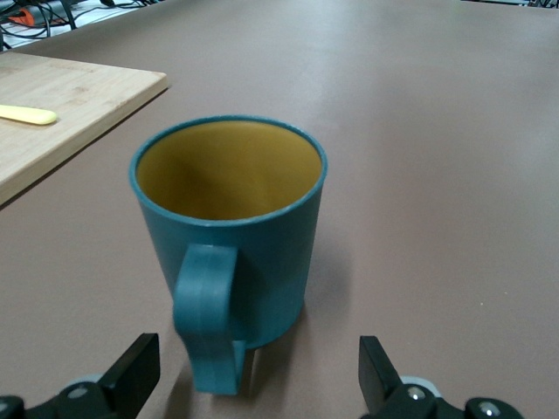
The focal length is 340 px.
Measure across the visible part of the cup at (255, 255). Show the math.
Physical span ≈ 11.6 cm
Opposite edges: (212, 117), (280, 336)
Apparent span = √((280 − 212)² + (336 − 117)²) = 229 px
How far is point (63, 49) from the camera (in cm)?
52.6
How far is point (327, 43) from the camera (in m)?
0.621
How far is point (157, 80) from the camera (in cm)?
40.7
